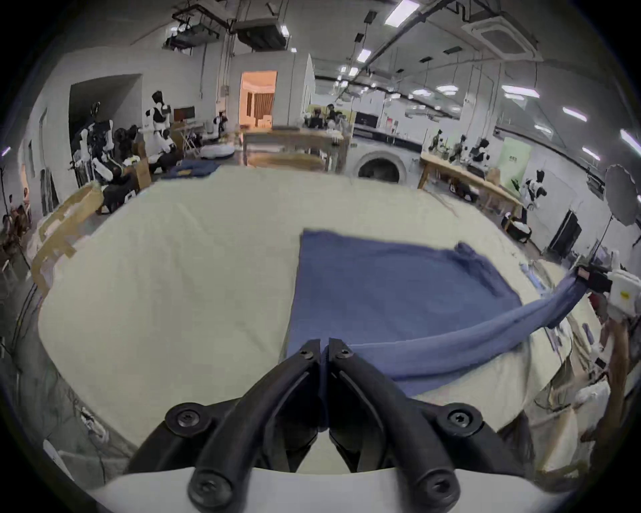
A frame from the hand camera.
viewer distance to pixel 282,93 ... 4.29 m.
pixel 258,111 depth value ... 4.75 m.
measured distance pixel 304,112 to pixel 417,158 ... 5.97 m.
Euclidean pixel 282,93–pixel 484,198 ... 6.31 m.
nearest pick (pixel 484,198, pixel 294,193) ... Pixel 294,193.
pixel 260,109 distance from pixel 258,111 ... 0.07 m.
